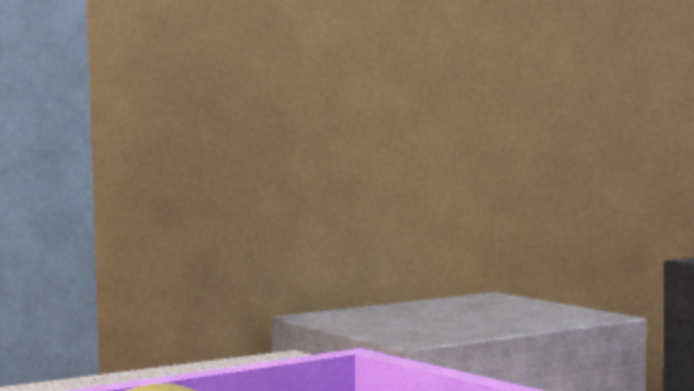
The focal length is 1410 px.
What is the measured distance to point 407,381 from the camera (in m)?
0.76

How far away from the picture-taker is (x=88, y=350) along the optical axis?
2326mm

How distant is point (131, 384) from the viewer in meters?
0.73

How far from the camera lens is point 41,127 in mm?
2267
